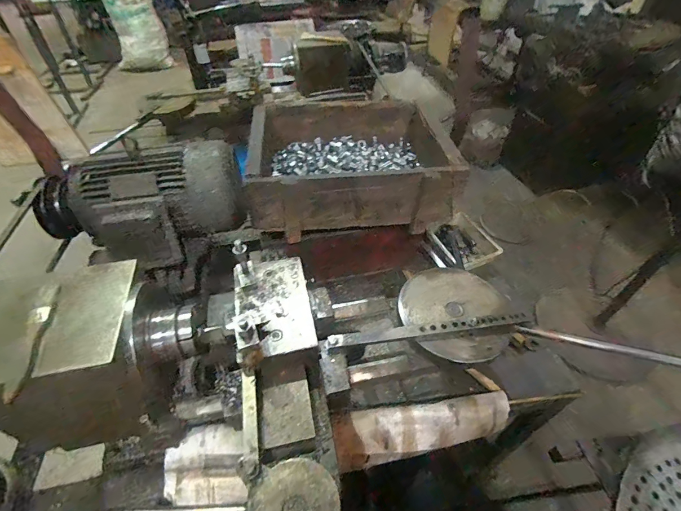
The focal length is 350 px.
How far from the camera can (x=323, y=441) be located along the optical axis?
0.468 metres

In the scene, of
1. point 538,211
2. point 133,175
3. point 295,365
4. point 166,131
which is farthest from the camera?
point 538,211

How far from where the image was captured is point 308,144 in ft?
2.634

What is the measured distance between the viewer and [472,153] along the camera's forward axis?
7.722 feet

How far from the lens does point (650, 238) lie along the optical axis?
163.6 centimetres

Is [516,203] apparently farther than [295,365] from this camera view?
Yes

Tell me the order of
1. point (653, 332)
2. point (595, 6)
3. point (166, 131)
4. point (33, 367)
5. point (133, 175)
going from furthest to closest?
point (653, 332) → point (166, 131) → point (595, 6) → point (133, 175) → point (33, 367)

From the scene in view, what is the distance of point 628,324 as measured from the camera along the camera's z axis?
1689 mm

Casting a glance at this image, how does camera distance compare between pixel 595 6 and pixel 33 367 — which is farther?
pixel 595 6

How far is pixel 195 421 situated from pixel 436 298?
0.436m

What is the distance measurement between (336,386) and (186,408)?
231 millimetres

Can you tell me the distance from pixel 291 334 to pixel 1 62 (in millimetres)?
758

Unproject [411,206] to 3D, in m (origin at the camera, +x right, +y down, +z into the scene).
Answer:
(0.136, -0.094, 0.679)

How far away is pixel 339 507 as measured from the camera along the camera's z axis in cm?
39.3

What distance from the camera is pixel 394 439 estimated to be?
0.596 metres

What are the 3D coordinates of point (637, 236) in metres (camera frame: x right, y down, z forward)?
(1.398, -0.092, 1.661)

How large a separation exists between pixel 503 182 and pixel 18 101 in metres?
2.198

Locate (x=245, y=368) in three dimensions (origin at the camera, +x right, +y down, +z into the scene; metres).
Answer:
(-0.133, 0.158, 0.493)

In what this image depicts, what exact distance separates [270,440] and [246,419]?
41 mm

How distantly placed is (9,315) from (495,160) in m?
2.394

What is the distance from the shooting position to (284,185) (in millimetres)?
611

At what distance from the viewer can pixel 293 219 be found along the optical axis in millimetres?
667
